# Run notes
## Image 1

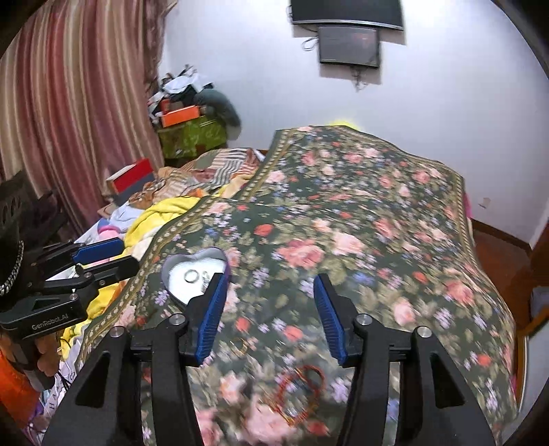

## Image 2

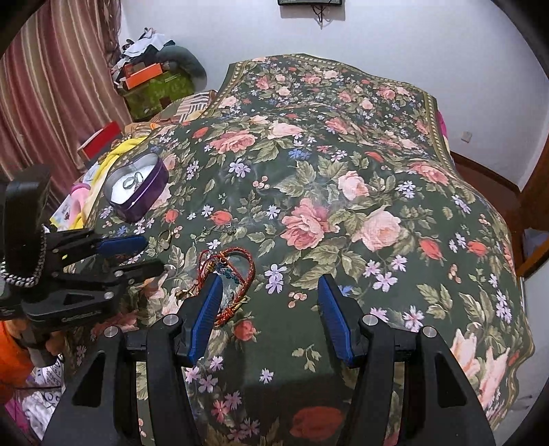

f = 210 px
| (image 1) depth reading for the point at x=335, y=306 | 8.5cm |
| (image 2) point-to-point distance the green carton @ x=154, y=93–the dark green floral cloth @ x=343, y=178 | 158.9cm |
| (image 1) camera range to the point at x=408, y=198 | 52.9cm |
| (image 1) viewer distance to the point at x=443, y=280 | 23.1cm |
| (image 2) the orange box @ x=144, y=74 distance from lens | 100.9cm |
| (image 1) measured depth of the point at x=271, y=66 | 122.4cm |
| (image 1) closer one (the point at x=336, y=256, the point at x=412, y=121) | The point at x=336, y=256 |
